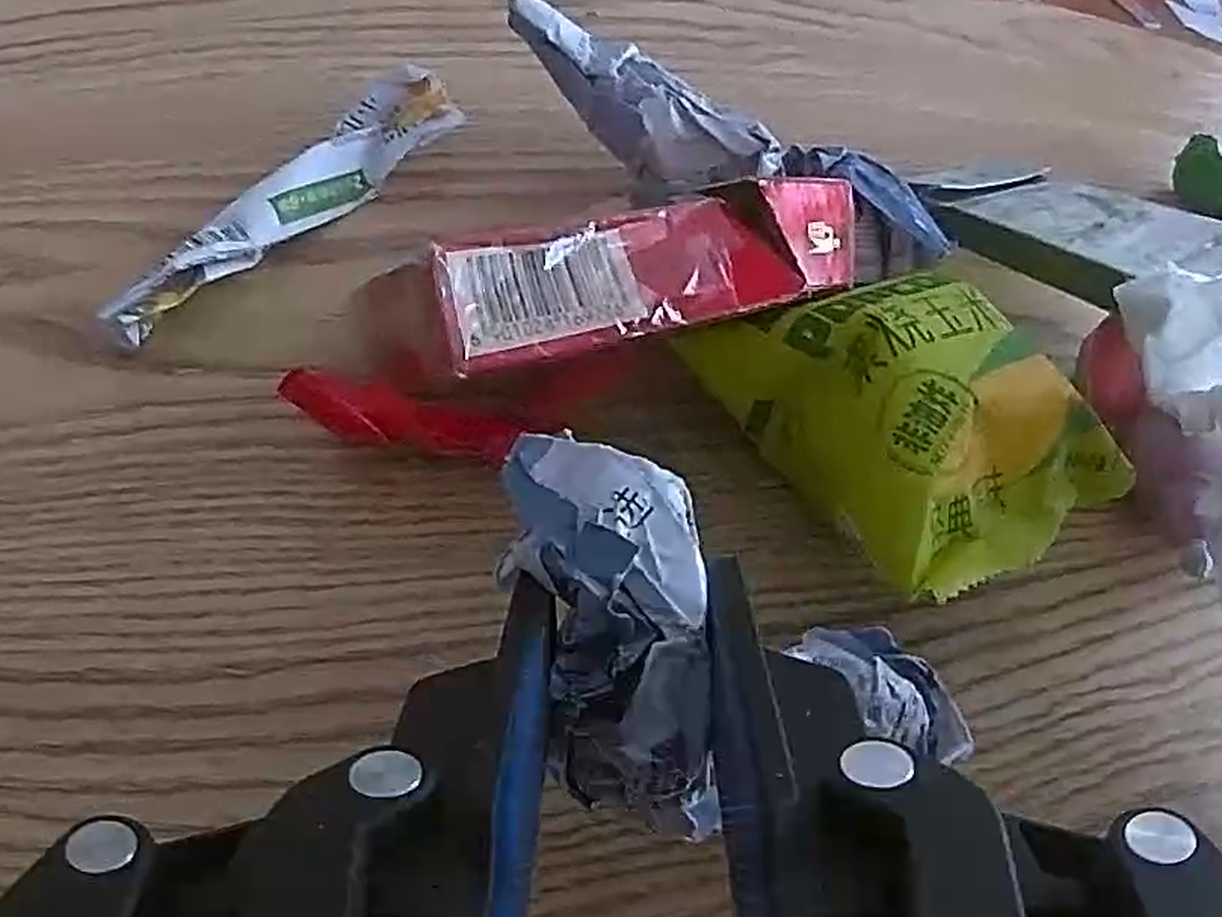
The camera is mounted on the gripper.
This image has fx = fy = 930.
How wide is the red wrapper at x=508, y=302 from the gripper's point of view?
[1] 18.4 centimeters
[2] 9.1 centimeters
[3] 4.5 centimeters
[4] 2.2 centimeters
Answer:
[4]
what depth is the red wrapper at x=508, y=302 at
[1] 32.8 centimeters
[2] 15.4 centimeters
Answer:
[2]
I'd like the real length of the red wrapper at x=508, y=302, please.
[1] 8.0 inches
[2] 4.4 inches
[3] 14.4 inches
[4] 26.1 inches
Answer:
[2]
